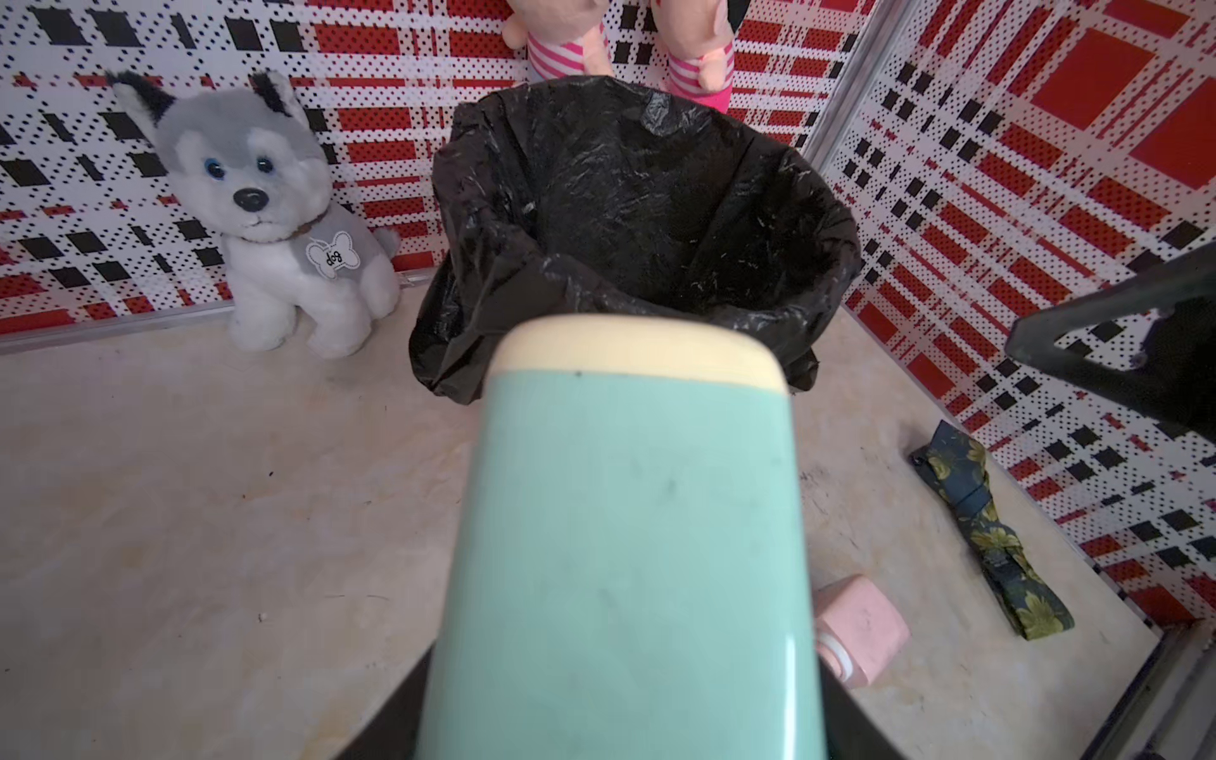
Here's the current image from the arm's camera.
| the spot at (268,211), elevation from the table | 6.3 inches |
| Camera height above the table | 16.1 inches |
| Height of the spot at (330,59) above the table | 8.6 inches |
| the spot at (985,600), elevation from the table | 0.0 inches |
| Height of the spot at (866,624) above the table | 3.1 inches |
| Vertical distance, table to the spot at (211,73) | 8.1 inches |
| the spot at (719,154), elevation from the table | 10.5 inches |
